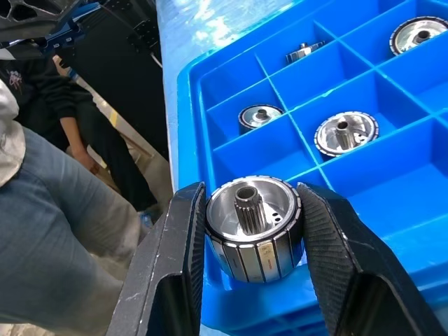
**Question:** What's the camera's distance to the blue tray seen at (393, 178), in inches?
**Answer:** 5.7

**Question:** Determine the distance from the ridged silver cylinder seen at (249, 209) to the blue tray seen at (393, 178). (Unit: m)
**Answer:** 0.102

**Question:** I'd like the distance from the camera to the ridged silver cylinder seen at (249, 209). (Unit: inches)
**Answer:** 3.4

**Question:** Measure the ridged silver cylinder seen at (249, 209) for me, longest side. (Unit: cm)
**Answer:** 1.6

